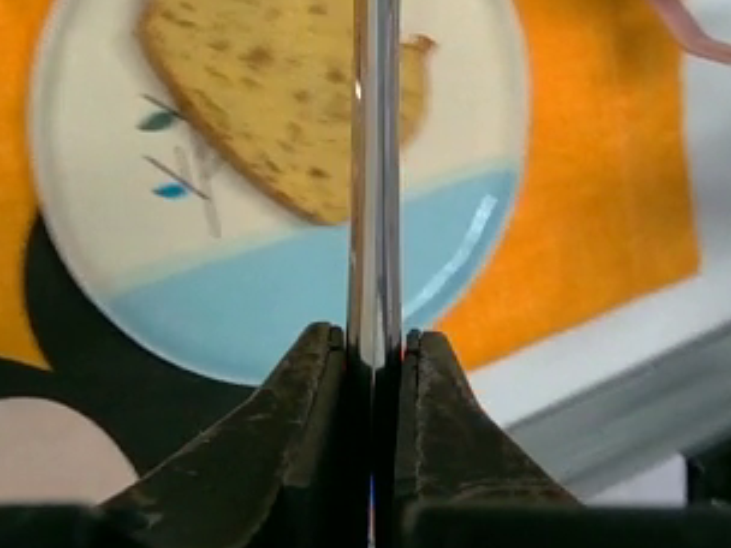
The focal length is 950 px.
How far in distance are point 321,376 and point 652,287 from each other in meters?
0.396

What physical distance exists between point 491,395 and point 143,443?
0.560ft

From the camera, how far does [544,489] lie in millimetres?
84

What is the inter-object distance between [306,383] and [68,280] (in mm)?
253

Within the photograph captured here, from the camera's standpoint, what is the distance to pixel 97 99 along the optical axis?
333 mm

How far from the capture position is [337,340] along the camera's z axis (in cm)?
13.7

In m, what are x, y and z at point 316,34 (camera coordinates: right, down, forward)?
(-0.017, -0.086, 0.340)

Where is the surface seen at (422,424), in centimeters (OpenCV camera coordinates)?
(0.6, 1.6, 10.1)

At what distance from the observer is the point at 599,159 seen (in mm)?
450

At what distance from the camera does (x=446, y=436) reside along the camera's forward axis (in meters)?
0.097

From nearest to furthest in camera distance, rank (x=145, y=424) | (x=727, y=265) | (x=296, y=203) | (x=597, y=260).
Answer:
(x=296, y=203), (x=145, y=424), (x=597, y=260), (x=727, y=265)

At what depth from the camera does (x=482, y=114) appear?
40.9 cm

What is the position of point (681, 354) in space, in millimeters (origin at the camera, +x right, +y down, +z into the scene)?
(178, 45, 523)

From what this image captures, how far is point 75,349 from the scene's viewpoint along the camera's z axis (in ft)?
1.173

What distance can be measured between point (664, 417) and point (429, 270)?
0.203 m

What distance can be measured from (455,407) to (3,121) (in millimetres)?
265

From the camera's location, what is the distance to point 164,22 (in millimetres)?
314

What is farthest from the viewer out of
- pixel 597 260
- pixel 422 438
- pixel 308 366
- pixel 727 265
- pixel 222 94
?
pixel 727 265

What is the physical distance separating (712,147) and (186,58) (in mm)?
299

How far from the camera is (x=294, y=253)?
38.3cm

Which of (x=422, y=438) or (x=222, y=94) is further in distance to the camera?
(x=222, y=94)

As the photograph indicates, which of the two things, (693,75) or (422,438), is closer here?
(422,438)

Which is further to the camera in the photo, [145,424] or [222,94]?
[145,424]
